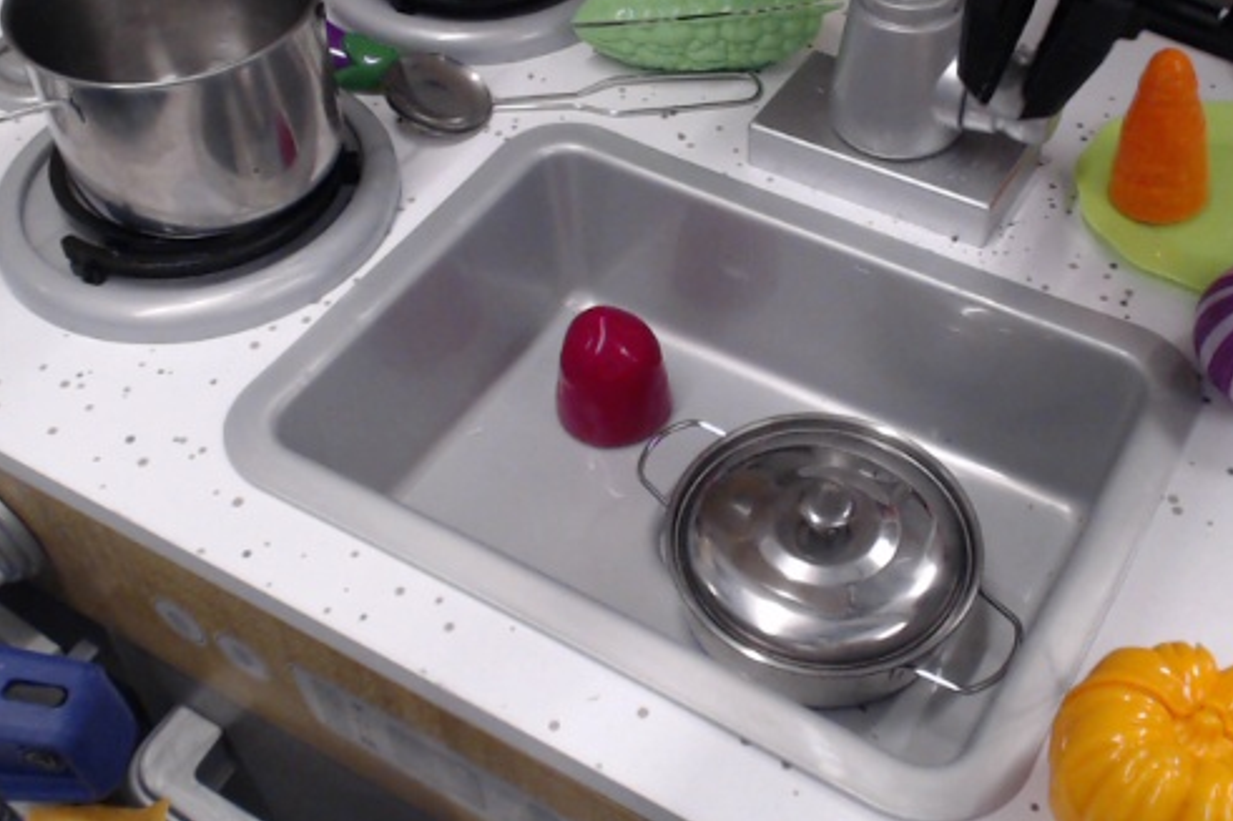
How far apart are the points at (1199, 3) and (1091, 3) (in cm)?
3.0
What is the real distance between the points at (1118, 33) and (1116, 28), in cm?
0.2
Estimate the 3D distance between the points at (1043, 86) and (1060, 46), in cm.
1.7
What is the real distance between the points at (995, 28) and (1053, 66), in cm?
1.9
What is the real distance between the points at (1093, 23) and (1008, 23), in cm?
2.3
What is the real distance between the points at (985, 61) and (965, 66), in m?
0.008
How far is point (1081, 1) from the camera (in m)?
0.395
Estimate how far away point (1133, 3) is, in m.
0.392
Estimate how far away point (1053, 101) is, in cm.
42.6
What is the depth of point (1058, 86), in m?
0.421
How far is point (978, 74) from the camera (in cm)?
42.8
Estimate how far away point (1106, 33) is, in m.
0.400
